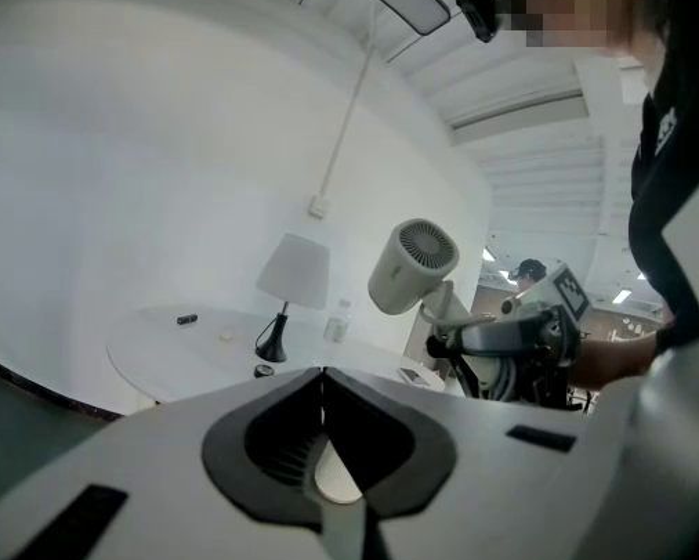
distance from the surface at <393, 409> to the dryer at <413, 267> (millimeters): 150
the dryer at <413, 267> distance from viewpoint (millimeters): 199
camera-to-surface at <478, 234> distance (millimeters): 2045
farther of the surface at <422, 181> and the surface at <261, 165>: surface at <422, 181>
line length the surface at <478, 234> to the surface at <441, 187> (millimeters): 840
range to the surface at <503, 203> (millimeters): 2441
estimated depth of the surface at <441, 187> (millimeters): 1552
closer to viewer the surface at <393, 409> vs the surface at <264, 126>: surface at <393, 409>
